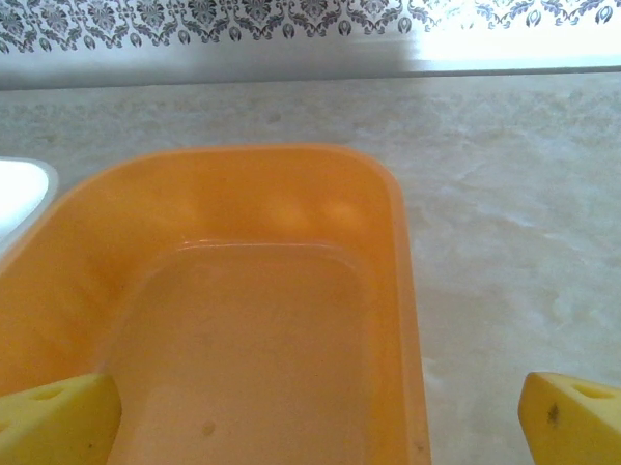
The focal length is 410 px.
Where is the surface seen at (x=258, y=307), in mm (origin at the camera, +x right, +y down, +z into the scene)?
(-27, 39, 215)

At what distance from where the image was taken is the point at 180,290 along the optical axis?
8.95 inches

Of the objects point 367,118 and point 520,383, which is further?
point 367,118

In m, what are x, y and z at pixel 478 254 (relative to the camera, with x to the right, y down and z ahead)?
(0.095, 0.012, 0.228)

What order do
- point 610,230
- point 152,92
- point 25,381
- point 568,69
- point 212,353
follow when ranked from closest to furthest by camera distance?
point 25,381 → point 212,353 → point 610,230 → point 568,69 → point 152,92

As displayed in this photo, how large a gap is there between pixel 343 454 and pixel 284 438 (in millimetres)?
25

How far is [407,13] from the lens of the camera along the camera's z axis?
1.303 ft

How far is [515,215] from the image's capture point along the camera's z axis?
24.8cm

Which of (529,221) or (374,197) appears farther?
(529,221)

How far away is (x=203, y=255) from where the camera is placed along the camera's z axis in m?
0.244

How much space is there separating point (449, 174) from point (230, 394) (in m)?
0.204

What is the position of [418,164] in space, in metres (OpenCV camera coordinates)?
(0.079, -0.050, 0.299)

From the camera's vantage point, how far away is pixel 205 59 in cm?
46.4

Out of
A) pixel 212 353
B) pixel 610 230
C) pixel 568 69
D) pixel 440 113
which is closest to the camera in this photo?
pixel 212 353

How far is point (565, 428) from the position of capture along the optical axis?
77 mm

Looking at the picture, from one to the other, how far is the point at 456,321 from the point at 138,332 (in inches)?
6.33

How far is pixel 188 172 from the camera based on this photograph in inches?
8.78

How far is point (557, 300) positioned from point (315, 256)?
0.127 m

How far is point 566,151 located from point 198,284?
10.66 inches

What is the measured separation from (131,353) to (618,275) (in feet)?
0.824

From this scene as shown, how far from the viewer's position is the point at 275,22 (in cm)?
42.6

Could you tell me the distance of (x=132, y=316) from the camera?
21.6 cm

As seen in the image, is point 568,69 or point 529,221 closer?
point 529,221
